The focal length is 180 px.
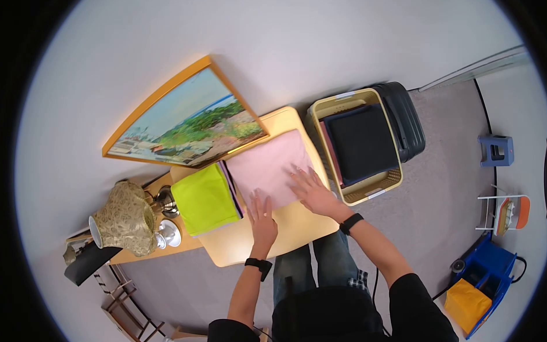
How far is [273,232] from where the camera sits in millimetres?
537

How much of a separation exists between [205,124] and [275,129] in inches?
10.84

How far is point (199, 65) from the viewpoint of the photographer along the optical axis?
0.658 ft

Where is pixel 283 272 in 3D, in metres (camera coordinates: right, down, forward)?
(0.034, 0.384, 0.598)

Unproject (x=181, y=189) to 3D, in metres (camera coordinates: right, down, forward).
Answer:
(-0.324, 0.063, 0.563)

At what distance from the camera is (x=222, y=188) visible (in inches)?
21.81

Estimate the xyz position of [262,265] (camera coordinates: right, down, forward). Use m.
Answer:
(-0.035, 0.263, 0.449)

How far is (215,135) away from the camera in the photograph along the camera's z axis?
442mm

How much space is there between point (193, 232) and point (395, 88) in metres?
0.990

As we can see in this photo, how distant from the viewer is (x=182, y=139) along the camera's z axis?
15.17 inches

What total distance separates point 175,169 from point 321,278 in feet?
2.377

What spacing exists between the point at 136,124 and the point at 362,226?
519 millimetres

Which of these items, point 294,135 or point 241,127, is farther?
point 294,135

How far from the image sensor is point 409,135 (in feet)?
1.782

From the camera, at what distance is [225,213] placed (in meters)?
0.547

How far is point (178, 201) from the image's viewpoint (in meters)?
0.580

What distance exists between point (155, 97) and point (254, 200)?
43.7cm

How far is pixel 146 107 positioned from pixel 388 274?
560mm

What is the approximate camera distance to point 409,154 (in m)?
0.569
